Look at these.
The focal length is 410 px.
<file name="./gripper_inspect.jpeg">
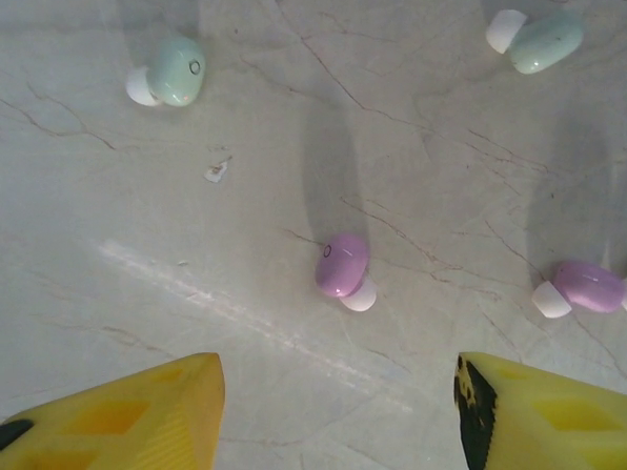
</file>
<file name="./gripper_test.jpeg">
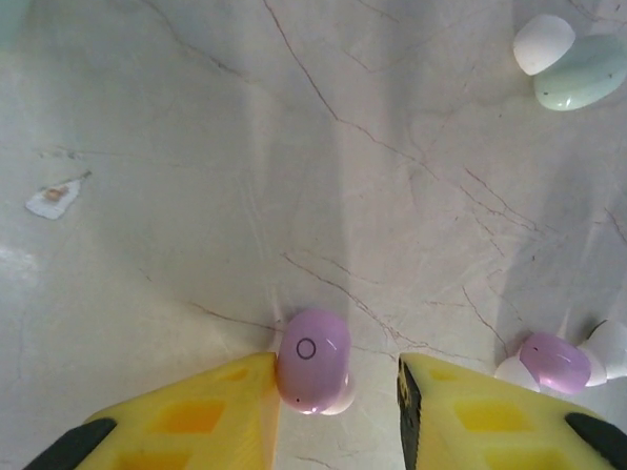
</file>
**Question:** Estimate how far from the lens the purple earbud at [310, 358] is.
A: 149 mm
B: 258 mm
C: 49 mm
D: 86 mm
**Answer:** D

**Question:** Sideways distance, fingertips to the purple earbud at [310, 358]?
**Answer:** 6 mm left

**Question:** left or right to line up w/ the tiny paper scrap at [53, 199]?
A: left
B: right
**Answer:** A

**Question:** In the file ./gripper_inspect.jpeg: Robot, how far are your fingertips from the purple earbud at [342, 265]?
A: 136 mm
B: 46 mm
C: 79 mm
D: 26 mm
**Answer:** B

